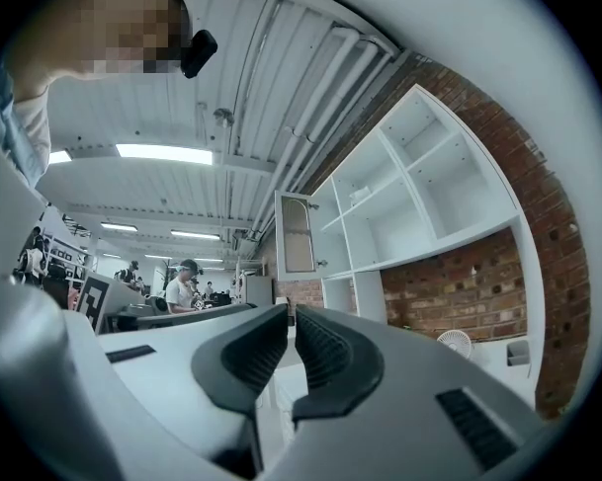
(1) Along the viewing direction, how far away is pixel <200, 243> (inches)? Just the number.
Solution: 140.0
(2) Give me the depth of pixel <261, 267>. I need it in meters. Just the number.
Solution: 3.571
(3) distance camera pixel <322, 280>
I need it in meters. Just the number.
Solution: 0.966
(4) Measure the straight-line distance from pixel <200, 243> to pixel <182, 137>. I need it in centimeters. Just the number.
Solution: 296.6
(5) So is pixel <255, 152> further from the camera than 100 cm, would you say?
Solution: yes
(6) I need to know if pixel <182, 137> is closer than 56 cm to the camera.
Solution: no
